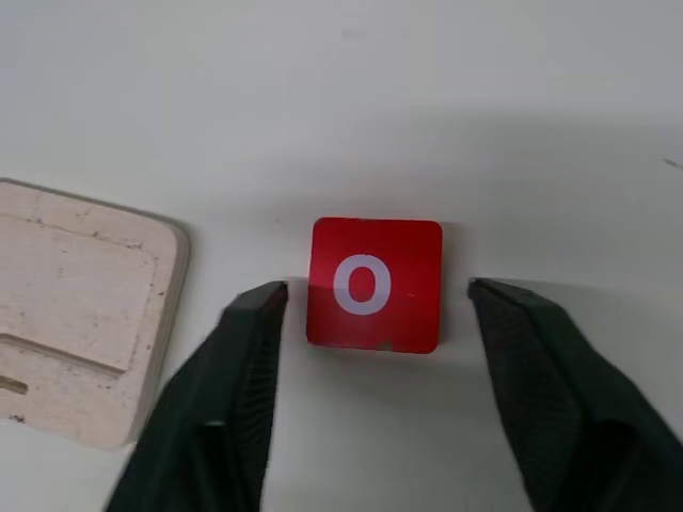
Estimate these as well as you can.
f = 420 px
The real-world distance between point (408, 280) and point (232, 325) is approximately 4.4 centimetres.
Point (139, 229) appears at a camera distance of 11.1 centimetres.
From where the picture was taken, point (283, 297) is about 10.0 centimetres away.
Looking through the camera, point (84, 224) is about 11.4 centimetres away.
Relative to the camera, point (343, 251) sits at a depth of 10.3 centimetres.
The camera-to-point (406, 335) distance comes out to 9.9 centimetres.
